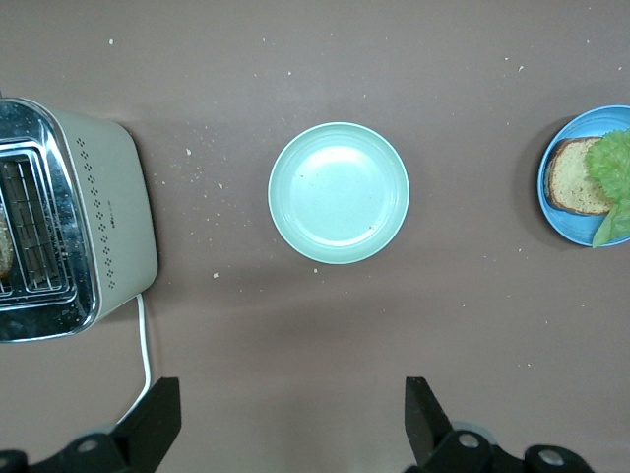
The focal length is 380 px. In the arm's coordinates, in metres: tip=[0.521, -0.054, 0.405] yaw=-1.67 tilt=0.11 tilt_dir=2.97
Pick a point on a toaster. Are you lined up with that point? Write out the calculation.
Toaster: pixel (77, 238)
Where the gripper would land: (313, 227)
Error right in the image ~ -0.236 m
Error up in the image ~ 0.022 m (measured parallel to the ground, though from here the point appears below the landing spot)
Image right, in the arm's axes = (cos(yaw), sin(yaw)) = (cos(-1.67), sin(-1.67)) = (-0.099, -0.995)
Image up, in the arm's axes = (-sin(yaw), cos(yaw)) = (0.995, -0.099)
Move = error right * image right + error up * image up = -0.236 * (-0.099, -0.995) + 0.022 * (0.995, -0.099) = (0.045, 0.233) m
Target = tip + move = (0.521, -0.054) + (0.045, 0.233) = (0.566, 0.179) m
Length of the move = sqrt(0.045**2 + 0.233**2) = 0.237 m
Lined up (within 0.02 m)? 0.237 >= 0.02, so no
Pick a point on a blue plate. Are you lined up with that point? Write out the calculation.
Blue plate: pixel (338, 181)
Where the gripper would land: (313, 227)
Error right in the image ~ 0.037 m
Error up in the image ~ 0.066 m
Image right, in the arm's axes = (cos(yaw), sin(yaw)) = (cos(-1.67), sin(-1.67)) = (-0.099, -0.995)
Image up, in the arm's axes = (-sin(yaw), cos(yaw)) = (0.995, -0.099)
Move = error right * image right + error up * image up = 0.037 * (-0.099, -0.995) + 0.066 * (0.995, -0.099) = (0.062, -0.043) m
Target = tip + move = (0.521, -0.054) + (0.062, -0.043) = (0.583, -0.097) m
Length of the move = sqrt(0.062**2 + (-0.043)**2) = 0.075 m
Lined up (within 0.02 m)? 0.075 >= 0.02, so no
